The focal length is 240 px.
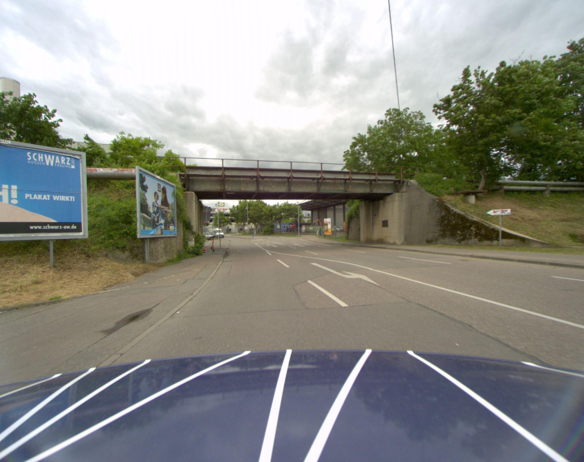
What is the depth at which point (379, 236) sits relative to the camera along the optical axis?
74.0 feet

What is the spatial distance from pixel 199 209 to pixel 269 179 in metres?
5.88

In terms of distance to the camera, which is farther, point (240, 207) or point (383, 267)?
point (240, 207)

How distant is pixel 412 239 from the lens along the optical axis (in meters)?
19.2

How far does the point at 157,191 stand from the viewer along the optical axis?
1078cm

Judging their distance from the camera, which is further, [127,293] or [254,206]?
[254,206]

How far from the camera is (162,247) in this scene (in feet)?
37.2

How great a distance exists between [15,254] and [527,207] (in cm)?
2910

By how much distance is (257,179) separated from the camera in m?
17.4

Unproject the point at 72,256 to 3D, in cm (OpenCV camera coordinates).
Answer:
(-756, 86, 800)

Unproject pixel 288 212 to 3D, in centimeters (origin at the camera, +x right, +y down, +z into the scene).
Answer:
(-88, -457, 5839)

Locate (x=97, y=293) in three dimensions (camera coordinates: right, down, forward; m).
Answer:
(-5.62, 1.80, 6.71)

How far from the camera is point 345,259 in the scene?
13.6m

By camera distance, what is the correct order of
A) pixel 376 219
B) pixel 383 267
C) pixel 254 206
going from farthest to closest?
pixel 254 206 > pixel 376 219 > pixel 383 267

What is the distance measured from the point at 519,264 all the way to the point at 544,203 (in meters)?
15.6

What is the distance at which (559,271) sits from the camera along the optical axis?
8.05m

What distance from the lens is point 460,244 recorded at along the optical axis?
15728mm

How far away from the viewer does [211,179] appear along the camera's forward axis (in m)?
16.9

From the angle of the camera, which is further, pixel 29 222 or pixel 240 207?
pixel 240 207

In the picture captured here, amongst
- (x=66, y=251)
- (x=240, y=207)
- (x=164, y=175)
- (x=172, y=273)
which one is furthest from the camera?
(x=240, y=207)

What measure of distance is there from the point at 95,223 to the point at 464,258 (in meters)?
16.8

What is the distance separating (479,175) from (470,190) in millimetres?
1376

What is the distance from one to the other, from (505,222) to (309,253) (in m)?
13.2
